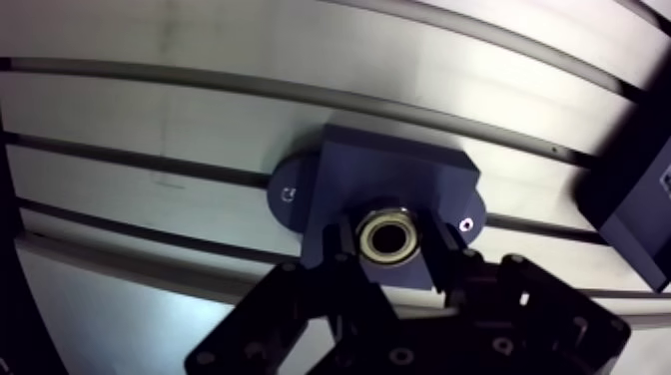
[request] Guess how far the dark blue housing at [399, 175] is from the lens. Use a full sentence.
[reply] From where the picture was taken, the dark blue housing at [399, 175] is about 16.9 centimetres away.
[request] How far does the camera sit from the point at [54, 152]? Use a full sentence.
[reply] Looking through the camera, the point at [54, 152] is about 19.4 centimetres away.
[request] Report the depth value at the point at [194, 275]. Use a full sentence.
[reply] Looking through the camera, the point at [194, 275] is about 23.2 centimetres away.
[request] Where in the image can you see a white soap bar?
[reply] I don't see a white soap bar.
